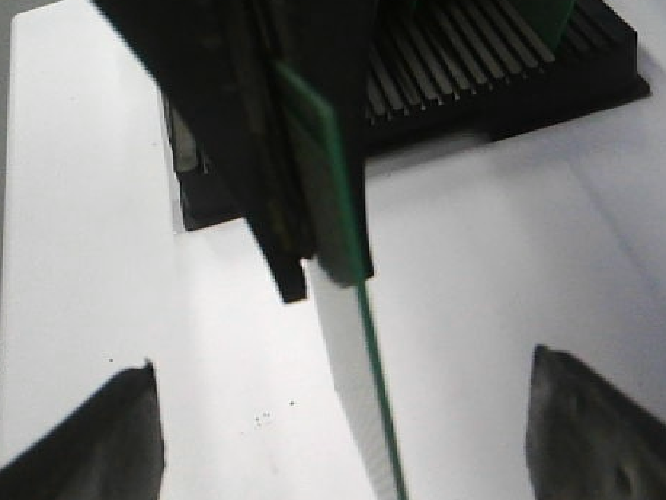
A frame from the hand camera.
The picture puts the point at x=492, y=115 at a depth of 0.39 meters.
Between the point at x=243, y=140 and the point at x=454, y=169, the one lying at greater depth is the point at x=454, y=169.
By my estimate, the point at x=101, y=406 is 0.10 meters from the camera.
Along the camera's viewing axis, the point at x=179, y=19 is 0.10 meters out.
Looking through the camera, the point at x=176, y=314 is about 0.37 meters away.
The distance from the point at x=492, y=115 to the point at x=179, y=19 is 0.31 meters.
